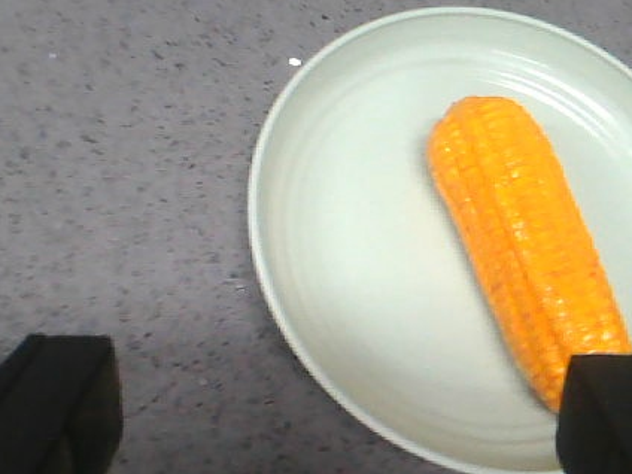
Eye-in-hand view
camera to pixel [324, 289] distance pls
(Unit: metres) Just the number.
0.279

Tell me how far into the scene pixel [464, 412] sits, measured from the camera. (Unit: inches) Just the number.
10.5

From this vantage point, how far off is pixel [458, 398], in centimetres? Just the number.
27.0

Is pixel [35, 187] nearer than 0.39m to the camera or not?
yep

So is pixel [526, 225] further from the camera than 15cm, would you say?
yep

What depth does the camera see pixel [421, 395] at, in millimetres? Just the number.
265

